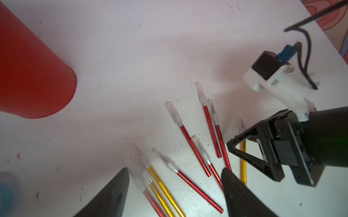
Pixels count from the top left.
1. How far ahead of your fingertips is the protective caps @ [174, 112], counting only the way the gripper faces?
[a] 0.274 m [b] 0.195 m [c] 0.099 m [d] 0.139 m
[d]
